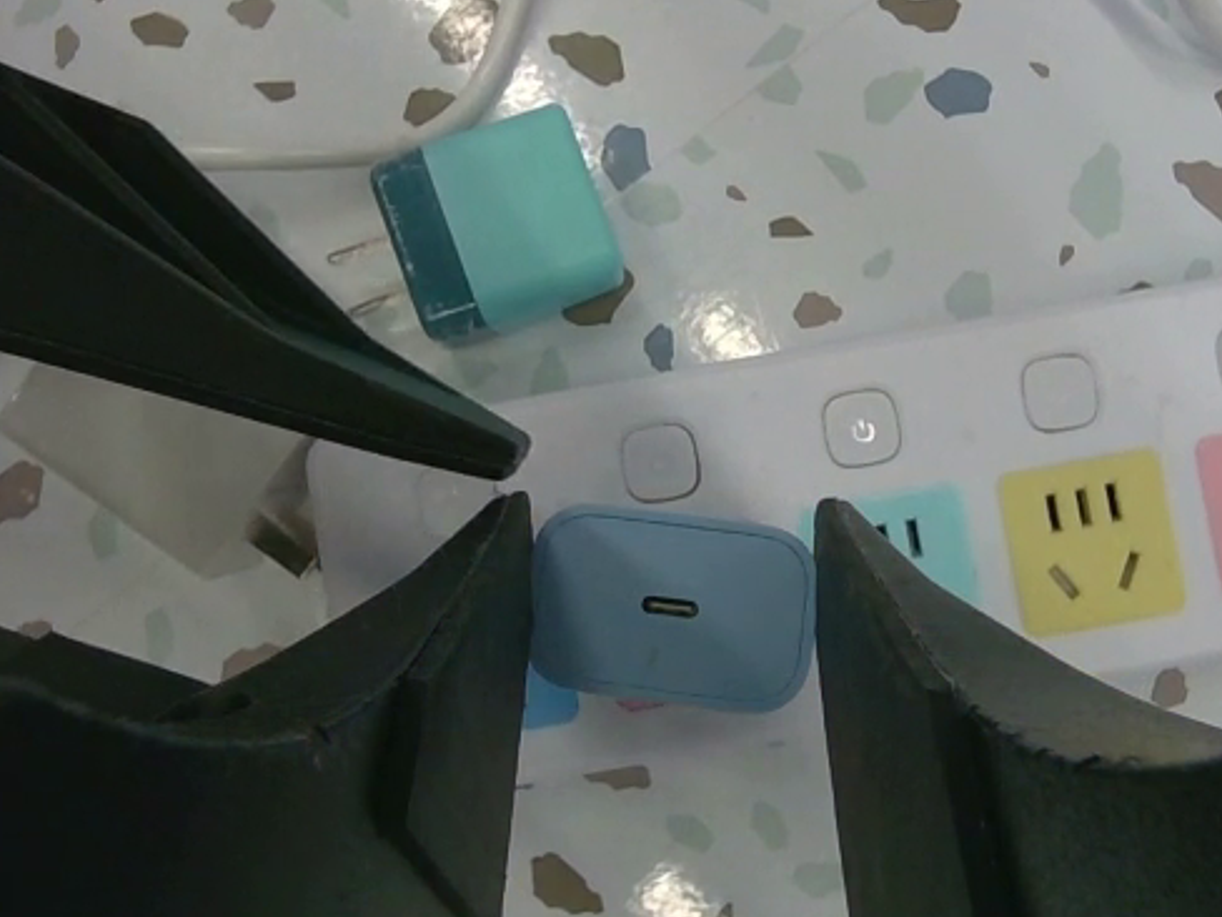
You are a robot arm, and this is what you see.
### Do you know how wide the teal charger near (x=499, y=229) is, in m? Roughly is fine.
0.04

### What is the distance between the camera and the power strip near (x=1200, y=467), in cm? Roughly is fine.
20

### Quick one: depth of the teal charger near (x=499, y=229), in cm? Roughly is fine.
21

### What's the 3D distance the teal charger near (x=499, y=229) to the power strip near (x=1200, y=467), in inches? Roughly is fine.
6

